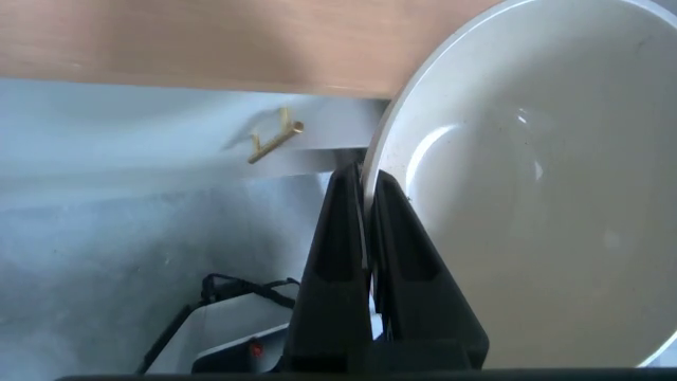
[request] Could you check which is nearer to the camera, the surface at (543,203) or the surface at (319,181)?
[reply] The surface at (543,203) is the nearer one.
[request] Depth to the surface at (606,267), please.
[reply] I'd say 16.7 cm.
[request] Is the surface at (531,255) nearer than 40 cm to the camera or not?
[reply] yep
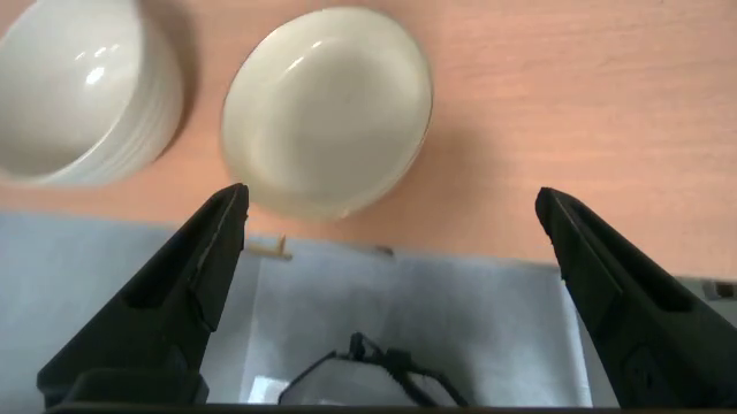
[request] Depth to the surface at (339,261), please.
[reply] I'd say 103.8 cm.
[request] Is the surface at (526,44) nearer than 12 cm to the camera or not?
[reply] nope
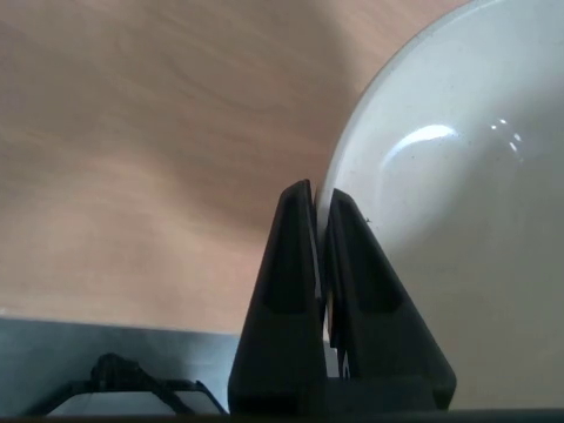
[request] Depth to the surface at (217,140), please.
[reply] I'd say 17.0 cm.
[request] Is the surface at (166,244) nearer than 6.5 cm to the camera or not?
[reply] nope
